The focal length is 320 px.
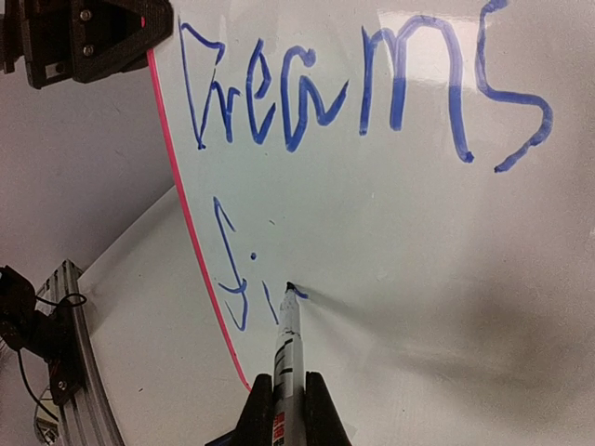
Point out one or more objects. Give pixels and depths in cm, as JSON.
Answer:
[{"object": "marker", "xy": [288, 344], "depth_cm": 11.2}]

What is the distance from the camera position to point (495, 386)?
98mm

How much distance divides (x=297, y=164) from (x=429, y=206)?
0.162ft

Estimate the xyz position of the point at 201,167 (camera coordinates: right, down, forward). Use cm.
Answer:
(-4.4, -2.8, 15.3)

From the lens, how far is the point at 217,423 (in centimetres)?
6.8

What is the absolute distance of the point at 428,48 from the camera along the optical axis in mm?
70

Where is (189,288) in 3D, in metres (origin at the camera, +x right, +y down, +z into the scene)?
(-0.130, 0.083, 0.392)

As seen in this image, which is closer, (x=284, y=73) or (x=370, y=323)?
(x=284, y=73)

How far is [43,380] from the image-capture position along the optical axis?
1.179ft

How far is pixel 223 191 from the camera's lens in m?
0.149

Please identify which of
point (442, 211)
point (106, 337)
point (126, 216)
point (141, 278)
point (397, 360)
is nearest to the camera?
point (442, 211)

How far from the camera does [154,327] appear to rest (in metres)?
0.367

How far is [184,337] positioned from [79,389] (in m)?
0.185

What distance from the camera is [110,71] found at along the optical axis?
14.8cm

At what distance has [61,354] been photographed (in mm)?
363

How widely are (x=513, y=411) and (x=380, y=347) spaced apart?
6.9 centimetres

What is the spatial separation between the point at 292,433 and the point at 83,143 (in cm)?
57.7

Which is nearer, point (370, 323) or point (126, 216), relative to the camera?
point (370, 323)
